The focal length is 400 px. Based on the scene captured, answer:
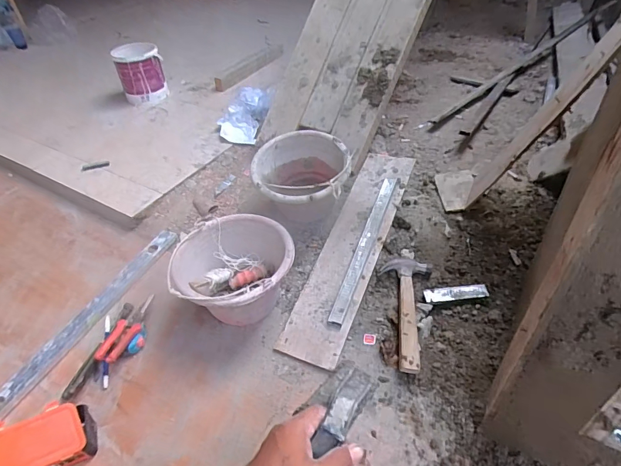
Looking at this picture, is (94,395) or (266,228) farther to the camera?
(266,228)

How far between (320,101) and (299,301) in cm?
64.1

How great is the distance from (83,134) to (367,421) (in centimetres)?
132.6

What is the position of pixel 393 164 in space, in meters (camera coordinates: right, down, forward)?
(0.227, -0.187, 1.081)

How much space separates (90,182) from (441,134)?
1129mm

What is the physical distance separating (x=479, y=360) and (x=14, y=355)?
0.975 metres

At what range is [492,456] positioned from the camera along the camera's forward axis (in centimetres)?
65.6

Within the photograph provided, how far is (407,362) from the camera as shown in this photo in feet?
2.463

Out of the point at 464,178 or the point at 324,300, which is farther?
the point at 464,178

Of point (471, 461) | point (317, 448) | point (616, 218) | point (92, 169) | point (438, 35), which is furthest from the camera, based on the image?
point (438, 35)

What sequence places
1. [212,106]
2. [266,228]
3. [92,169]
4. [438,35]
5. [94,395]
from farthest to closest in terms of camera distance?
[438,35]
[212,106]
[92,169]
[266,228]
[94,395]

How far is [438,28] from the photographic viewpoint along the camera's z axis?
81.02 inches

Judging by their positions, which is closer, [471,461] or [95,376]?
[471,461]

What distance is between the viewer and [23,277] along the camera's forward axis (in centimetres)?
100.5

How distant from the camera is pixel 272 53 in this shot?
1906 mm

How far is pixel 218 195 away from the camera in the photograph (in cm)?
117.9

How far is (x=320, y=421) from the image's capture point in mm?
439

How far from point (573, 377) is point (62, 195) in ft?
4.380

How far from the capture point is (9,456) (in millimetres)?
605

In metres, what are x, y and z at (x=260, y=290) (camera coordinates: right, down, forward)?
(-0.095, 0.109, 0.753)

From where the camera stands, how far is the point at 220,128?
1.404m

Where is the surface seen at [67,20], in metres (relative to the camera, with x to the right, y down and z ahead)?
(-1.397, -1.221, 2.275)

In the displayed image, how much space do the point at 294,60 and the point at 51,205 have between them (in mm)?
868
